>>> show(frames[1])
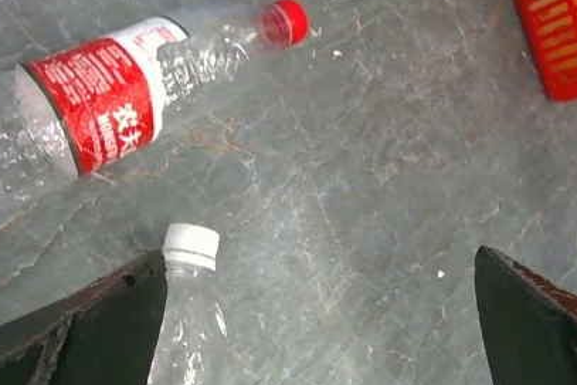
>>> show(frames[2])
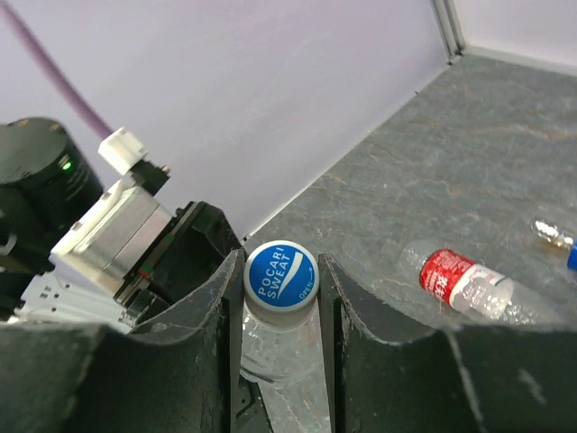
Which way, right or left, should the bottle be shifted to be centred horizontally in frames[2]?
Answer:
left
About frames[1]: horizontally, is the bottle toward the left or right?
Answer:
left
